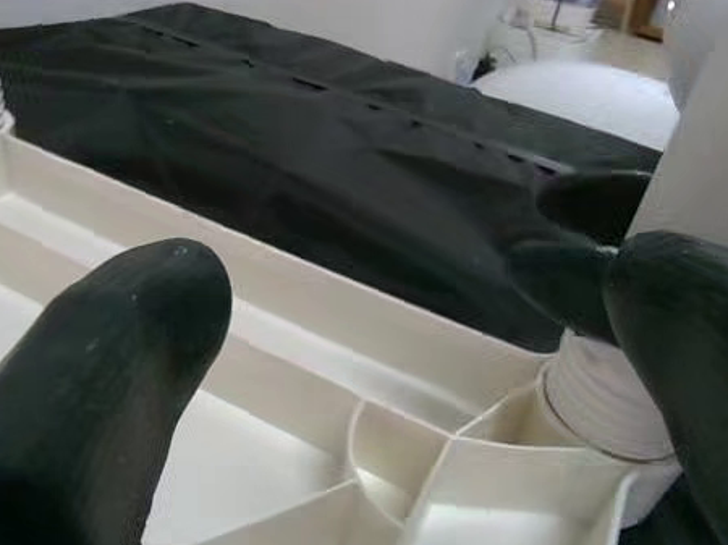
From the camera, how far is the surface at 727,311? About 2.9 inches
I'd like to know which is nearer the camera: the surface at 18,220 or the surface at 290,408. The surface at 290,408
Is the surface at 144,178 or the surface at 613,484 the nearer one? The surface at 613,484
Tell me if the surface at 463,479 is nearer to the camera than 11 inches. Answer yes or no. Yes
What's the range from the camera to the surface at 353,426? About 8.6 inches
